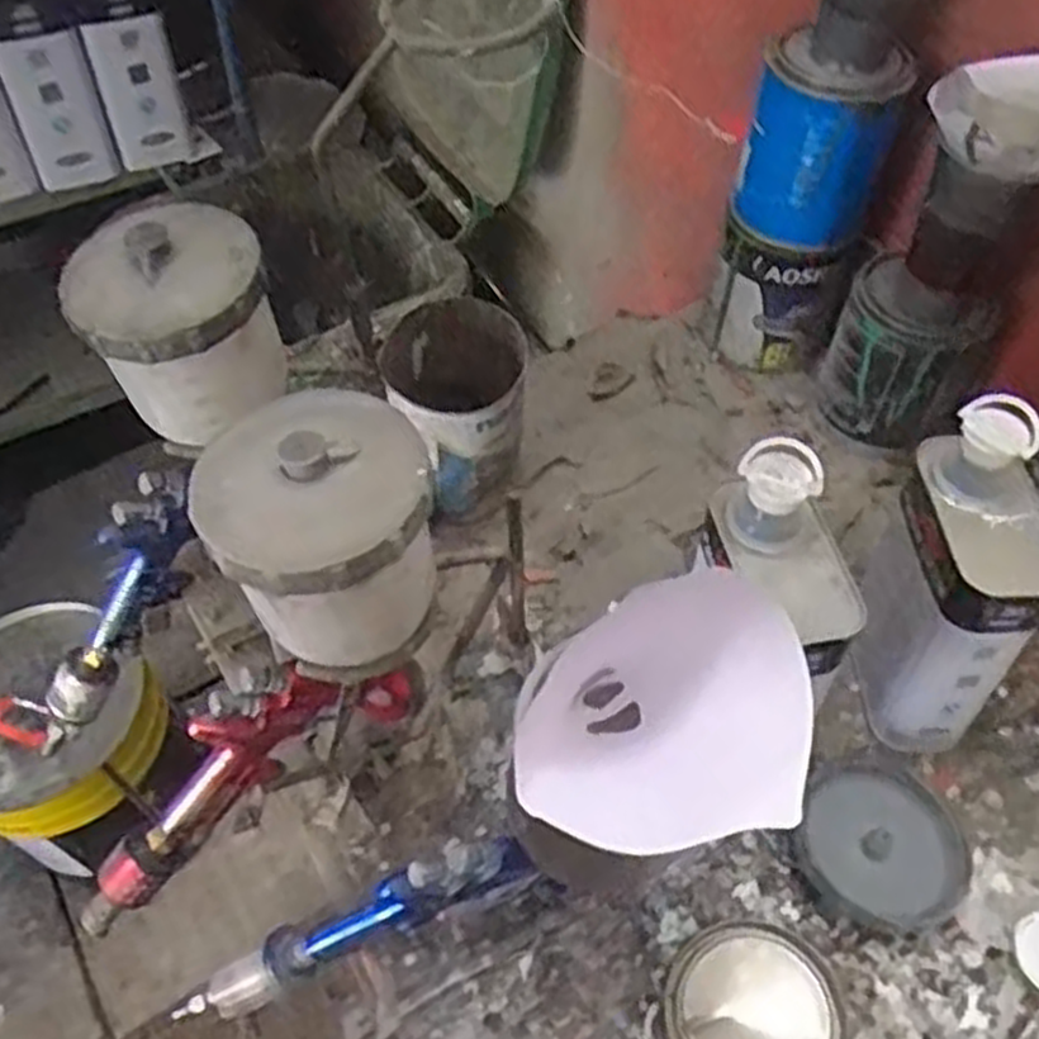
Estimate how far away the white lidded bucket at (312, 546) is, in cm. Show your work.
Edge pixels: (326, 387), (326, 669)
Physical span ≈ 13.2 cm
Apparent span = 669 − 387 = 282 px
Focal length ≈ 1000 px
Depth = focal length × physical span / apparent span = 1000 × 13.2 / 282 = 46.8 cm
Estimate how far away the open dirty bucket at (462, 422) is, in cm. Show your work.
Edge pixels: (452, 297), (452, 522)
Physical span ≈ 17.3 cm
Apparent span = 522 − 297 = 225 px
Depth = focal length × physical span / apparent span = 1000 × 17.3 / 225 = 76.9 cm
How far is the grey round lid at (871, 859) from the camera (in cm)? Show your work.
Edge pixels: (793, 849), (967, 849)
Physical span ≈ 10.8 cm
Apparent span = 967 − 793 = 174 px
Depth = focal length × physical span / apparent span = 1000 × 10.8 / 174 = 62.1 cm
